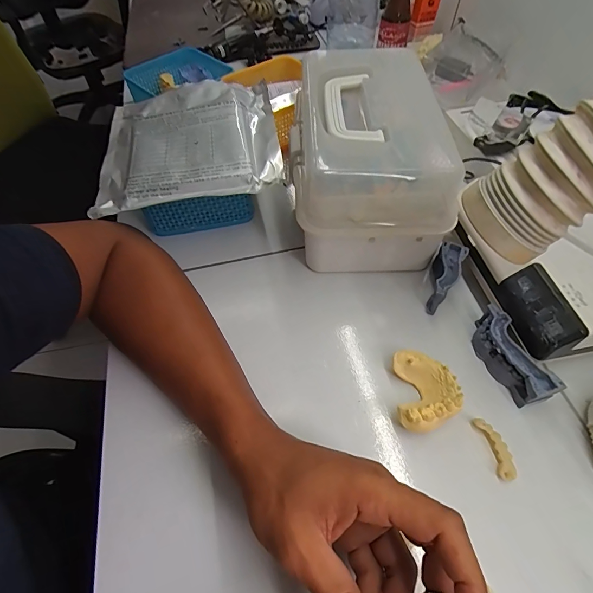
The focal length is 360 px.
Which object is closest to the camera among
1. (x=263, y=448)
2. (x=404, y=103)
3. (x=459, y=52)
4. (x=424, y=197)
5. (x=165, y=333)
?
(x=263, y=448)

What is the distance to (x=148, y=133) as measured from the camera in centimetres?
41.6

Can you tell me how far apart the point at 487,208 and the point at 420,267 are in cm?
17.8

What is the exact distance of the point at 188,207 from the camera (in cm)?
41.2

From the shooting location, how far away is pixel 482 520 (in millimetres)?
276

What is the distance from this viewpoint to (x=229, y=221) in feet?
1.455

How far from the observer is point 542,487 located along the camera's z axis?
28.5cm

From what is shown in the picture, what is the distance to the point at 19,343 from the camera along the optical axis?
25.8cm

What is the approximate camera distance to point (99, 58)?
1.258 meters

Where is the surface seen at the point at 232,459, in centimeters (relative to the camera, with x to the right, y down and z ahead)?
(-4.5, 11.4, 25.2)

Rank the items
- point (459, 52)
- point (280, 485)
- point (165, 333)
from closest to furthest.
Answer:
point (280, 485), point (165, 333), point (459, 52)

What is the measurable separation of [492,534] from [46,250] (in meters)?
0.396

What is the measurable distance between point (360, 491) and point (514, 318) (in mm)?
221

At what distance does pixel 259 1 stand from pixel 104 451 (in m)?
0.901

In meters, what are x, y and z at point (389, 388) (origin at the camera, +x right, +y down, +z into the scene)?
(0.087, 0.086, 0.339)

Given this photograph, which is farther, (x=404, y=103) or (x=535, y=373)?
(x=404, y=103)

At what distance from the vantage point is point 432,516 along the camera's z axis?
19.7 cm

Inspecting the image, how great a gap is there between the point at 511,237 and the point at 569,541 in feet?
0.750

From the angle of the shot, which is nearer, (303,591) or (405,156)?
(303,591)

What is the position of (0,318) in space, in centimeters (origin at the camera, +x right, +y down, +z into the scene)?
(-19.0, 1.4, 23.4)

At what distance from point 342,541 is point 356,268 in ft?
0.823

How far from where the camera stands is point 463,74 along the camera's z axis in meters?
0.560

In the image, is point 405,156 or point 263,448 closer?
point 263,448
